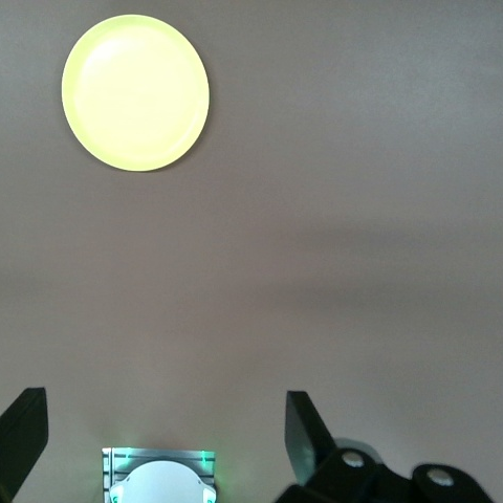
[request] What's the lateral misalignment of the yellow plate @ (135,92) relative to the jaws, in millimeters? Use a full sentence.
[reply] Measured sideways from the fingers, the position of the yellow plate @ (135,92) is 65mm left.
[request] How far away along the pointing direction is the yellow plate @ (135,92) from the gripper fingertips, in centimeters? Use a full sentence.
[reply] The approach depth from the fingertips to the yellow plate @ (135,92) is about 38.2cm.
